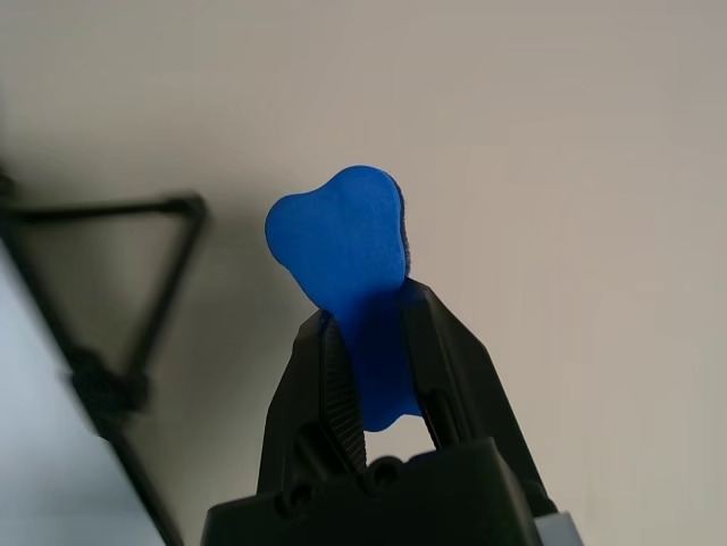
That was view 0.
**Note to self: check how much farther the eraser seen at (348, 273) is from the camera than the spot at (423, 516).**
~6.1 cm

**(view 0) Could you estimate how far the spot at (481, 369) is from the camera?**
~9.3 cm

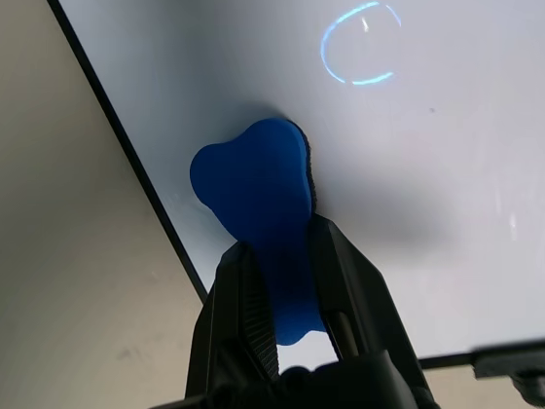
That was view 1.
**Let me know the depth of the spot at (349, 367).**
~6.4 cm

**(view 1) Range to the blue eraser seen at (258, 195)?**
~12.3 cm

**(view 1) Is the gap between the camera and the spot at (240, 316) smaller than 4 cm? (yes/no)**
no

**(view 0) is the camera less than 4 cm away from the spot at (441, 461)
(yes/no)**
no

